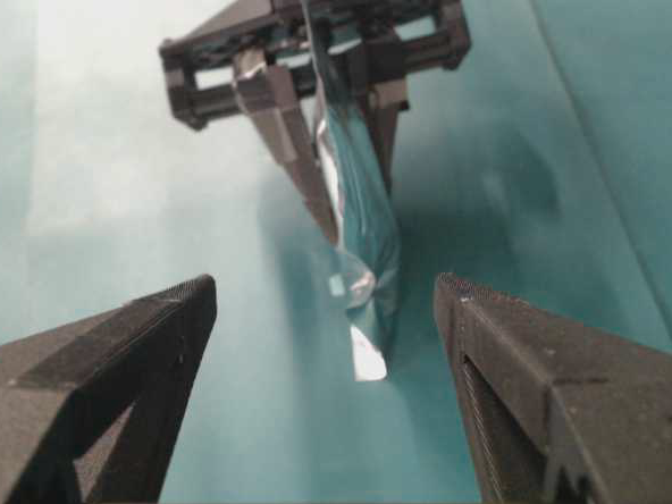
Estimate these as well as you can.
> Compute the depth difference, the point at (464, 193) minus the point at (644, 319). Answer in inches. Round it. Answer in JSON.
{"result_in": 2}
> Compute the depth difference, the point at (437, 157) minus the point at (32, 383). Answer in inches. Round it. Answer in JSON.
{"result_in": 14}
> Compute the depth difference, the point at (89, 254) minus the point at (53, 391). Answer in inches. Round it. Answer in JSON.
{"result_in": 15}
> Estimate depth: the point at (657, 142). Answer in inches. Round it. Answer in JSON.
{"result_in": 16}
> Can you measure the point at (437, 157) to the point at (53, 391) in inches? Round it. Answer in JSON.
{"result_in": 14}
